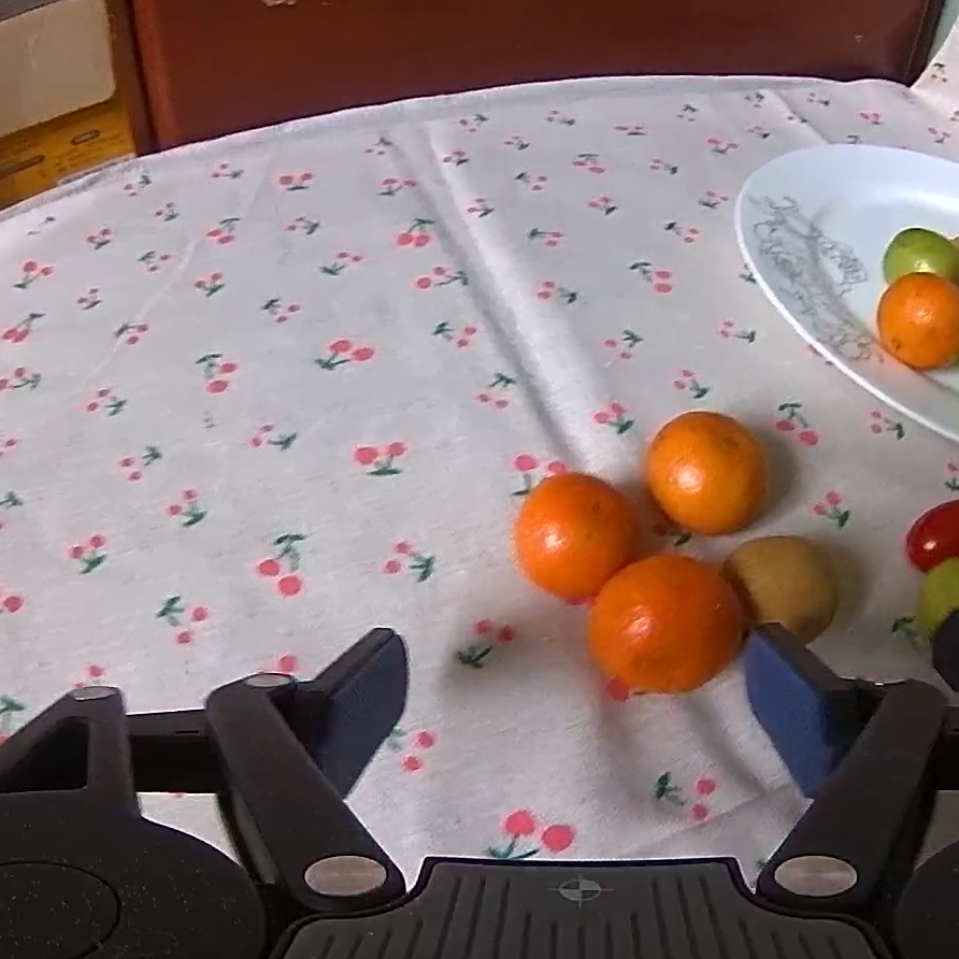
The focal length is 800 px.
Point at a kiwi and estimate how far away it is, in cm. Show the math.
Pixel: (785, 586)
Edges: (759, 537), (822, 633)
Apparent size = sqrt((822 - 759)^2 + (633 - 537)^2) = 115 px
Actual size ≈ 2.7 cm
Distance = focal length * actual size / apparent size = 800 * 2.7 / 115 = 18.8 cm
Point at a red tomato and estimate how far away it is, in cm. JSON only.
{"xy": [957, 533], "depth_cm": 19.8}
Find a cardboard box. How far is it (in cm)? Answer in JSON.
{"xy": [11, 102], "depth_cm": 34.0}
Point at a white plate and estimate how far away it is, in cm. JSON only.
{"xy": [809, 210], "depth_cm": 30.9}
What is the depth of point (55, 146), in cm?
38.4
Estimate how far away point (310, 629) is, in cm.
17.9
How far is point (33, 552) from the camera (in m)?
0.179
